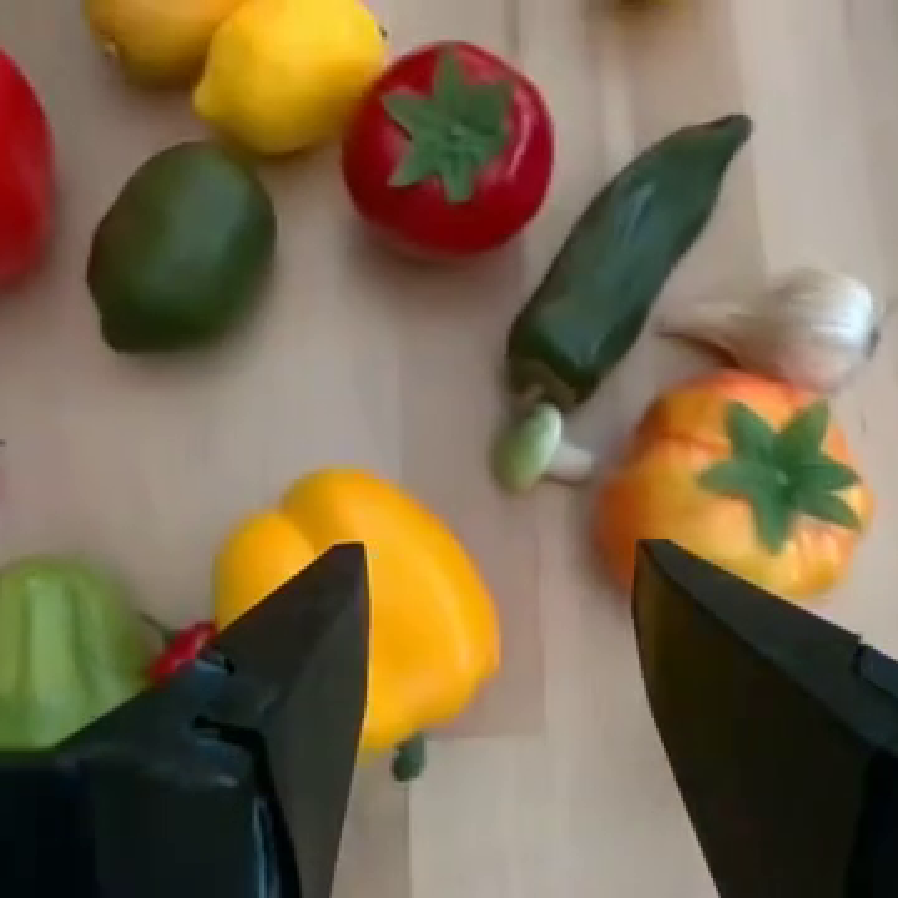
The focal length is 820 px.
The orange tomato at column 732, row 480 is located 149 millimetres from the end effector's fingertips.
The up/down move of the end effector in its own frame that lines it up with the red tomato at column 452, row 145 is 55 millimetres up.
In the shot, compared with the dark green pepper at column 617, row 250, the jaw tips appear lower.
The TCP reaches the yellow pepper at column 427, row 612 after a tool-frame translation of 6 millimetres left, 61 millimetres down and 92 millimetres forward.
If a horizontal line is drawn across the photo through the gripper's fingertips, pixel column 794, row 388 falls above it.
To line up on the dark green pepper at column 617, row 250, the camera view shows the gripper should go up.
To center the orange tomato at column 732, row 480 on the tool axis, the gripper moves 81 millimetres right and 35 millimetres down.
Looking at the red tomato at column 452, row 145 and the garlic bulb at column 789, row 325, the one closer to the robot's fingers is the red tomato.
